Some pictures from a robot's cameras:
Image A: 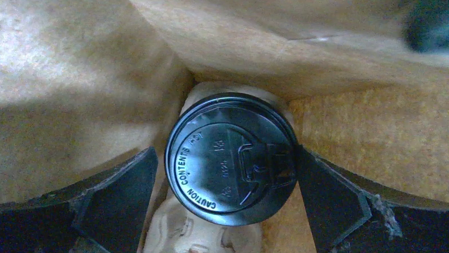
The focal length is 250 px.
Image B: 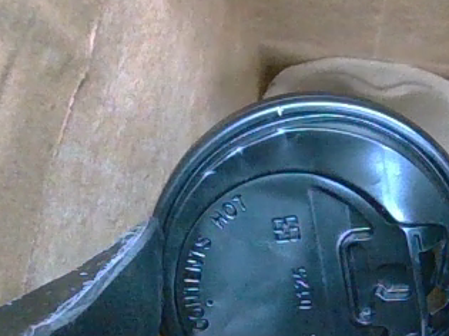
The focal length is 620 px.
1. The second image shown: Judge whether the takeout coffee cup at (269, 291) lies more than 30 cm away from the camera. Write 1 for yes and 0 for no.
0
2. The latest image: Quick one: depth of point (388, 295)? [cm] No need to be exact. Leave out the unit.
14
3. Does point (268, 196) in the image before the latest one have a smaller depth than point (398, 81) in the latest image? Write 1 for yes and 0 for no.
1
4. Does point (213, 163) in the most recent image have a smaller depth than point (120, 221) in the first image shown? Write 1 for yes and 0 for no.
0
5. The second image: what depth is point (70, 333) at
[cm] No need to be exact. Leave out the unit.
9
